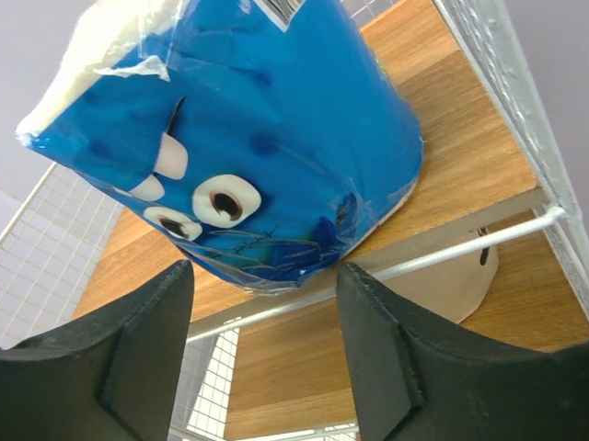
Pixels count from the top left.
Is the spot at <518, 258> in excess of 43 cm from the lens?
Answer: No
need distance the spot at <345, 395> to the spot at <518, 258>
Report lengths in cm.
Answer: ~15.6 cm
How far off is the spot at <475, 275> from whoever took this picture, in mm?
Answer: ~261 mm
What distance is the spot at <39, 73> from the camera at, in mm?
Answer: ~397 mm
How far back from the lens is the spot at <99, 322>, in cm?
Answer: ~8.4 cm
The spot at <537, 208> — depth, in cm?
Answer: ~12.6 cm
